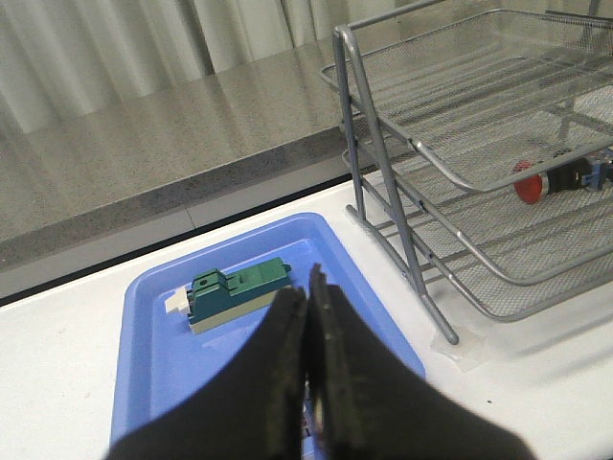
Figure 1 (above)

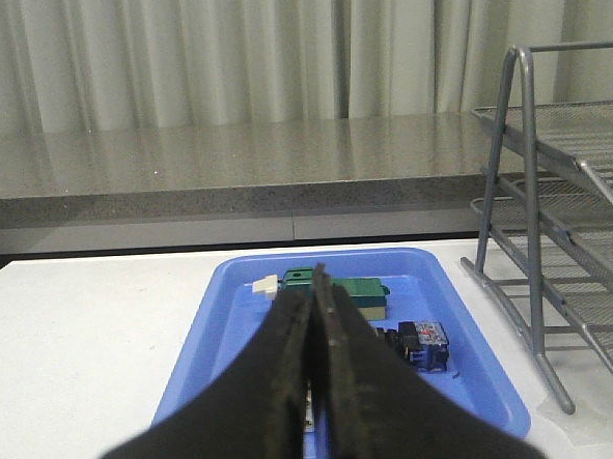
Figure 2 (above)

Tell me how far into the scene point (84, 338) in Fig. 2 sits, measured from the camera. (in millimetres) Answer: approx. 543mm
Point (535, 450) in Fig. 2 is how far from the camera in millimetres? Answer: approx. 62mm
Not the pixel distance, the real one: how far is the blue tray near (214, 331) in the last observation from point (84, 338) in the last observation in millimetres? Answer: approx. 145mm
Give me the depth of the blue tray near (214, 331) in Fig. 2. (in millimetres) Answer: approx. 508mm
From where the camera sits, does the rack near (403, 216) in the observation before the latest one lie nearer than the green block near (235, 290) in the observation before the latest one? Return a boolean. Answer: true
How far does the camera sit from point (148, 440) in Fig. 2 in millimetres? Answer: approx. 64mm
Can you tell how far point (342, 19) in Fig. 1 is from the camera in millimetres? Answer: approx. 1280mm
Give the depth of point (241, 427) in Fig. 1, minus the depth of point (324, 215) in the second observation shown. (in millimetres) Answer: -666mm
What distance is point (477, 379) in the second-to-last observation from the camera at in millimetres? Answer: approx. 390mm
